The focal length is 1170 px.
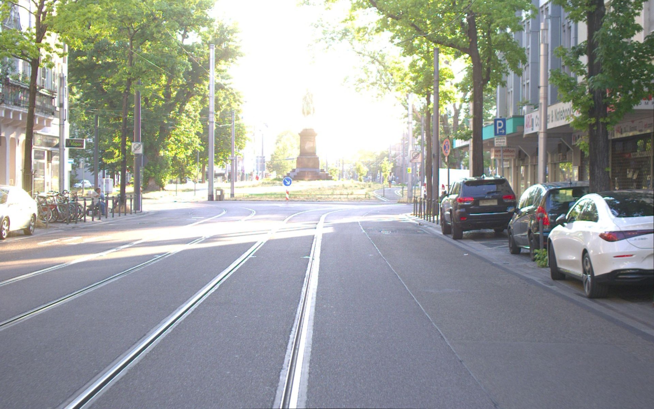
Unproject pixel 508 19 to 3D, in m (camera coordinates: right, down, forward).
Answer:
(5.81, -5.71, 37.01)

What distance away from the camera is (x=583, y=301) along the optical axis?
15.9 metres

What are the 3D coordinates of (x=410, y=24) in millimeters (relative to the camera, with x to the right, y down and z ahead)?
(2744, -5617, 37435)

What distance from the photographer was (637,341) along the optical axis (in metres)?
12.0

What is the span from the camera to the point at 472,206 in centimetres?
3297

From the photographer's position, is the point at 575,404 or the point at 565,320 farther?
the point at 565,320

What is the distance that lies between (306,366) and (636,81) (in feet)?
42.3

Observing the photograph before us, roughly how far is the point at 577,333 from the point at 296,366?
153 inches

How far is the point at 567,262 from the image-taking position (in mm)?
18707

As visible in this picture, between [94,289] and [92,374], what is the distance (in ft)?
26.0

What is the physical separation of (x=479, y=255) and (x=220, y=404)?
18.4 metres

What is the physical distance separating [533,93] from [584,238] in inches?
1608

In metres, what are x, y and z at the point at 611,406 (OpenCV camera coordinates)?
(2.03, 1.44, 8.24)

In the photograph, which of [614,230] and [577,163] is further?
[577,163]

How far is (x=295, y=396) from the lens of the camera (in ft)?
28.0

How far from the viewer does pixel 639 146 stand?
3527cm

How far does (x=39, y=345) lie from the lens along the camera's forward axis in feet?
35.6

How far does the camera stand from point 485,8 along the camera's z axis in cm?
3647

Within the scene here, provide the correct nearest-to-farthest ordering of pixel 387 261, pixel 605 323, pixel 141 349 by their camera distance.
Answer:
pixel 141 349 → pixel 605 323 → pixel 387 261

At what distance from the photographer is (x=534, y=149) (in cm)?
5256

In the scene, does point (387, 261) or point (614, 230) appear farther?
point (387, 261)

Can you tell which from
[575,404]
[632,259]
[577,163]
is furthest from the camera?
[577,163]

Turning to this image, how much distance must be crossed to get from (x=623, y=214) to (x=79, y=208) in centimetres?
3031
